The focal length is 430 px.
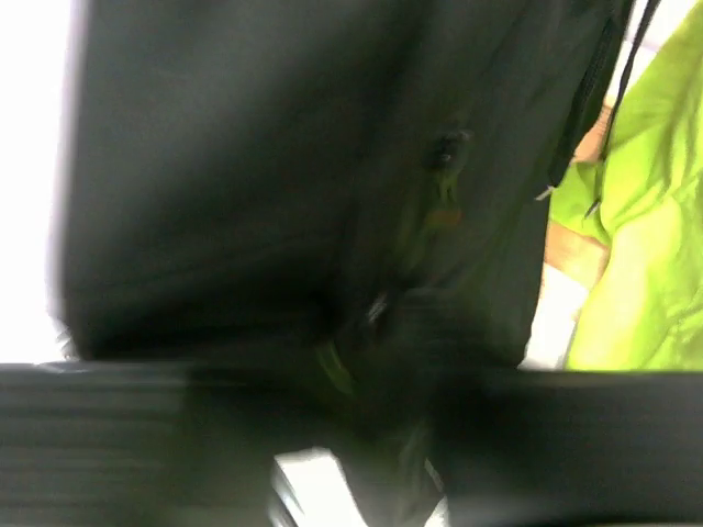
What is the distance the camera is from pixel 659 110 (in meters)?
0.418

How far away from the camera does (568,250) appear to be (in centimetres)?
47.2

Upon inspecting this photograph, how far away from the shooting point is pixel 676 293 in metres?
0.344

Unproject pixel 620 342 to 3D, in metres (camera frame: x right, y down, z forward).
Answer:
(0.240, 0.089, 0.382)

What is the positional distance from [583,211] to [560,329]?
0.140 m

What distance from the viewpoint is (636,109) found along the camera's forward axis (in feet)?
1.487

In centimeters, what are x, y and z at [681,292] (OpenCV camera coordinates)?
(26.1, 3.9, 33.8)

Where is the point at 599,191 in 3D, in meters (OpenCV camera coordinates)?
(0.264, -0.057, 0.462)

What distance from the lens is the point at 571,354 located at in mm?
417

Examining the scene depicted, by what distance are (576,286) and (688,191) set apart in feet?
0.451

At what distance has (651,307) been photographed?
1.206 feet

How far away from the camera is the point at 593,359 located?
39.7 cm

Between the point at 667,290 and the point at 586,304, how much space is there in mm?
79

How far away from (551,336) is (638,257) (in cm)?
11.2

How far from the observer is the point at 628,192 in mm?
421

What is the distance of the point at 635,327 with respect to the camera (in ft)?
1.229
